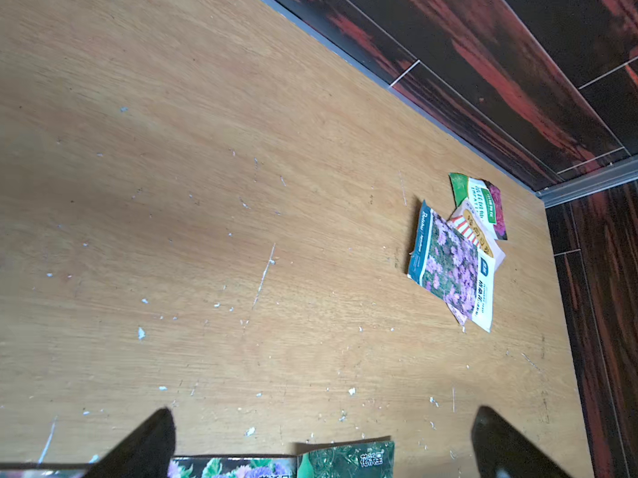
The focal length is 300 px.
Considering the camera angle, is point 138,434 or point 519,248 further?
point 519,248

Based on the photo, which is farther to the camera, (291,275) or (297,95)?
(297,95)

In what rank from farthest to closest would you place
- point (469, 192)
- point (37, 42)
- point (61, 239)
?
point (469, 192) > point (37, 42) > point (61, 239)

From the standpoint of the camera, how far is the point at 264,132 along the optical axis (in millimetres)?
316

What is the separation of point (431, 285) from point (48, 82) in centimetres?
41.2

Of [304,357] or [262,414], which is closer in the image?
[262,414]

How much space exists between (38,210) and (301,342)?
21.3cm

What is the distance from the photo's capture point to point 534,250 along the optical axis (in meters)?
0.615

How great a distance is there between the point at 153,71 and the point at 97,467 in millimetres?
288

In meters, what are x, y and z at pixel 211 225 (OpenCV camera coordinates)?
(-0.092, -0.010, 0.258)

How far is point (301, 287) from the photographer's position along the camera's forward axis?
291mm

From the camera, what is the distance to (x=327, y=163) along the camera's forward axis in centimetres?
35.5

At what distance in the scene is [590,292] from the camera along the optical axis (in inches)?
24.68

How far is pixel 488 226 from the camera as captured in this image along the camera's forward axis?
20.67 inches

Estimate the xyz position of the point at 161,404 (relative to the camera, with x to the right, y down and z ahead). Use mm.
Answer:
(-109, 108, 204)

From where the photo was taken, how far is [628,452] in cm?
51.8

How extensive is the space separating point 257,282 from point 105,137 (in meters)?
0.157

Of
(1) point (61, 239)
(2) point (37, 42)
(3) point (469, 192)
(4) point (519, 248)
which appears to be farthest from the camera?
(4) point (519, 248)

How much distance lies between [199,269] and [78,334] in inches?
3.35

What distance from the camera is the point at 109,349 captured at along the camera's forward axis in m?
0.197

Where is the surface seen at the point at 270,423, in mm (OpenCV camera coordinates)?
(-39, 142, 241)

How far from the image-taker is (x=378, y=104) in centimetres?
44.1

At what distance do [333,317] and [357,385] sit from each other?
0.218ft
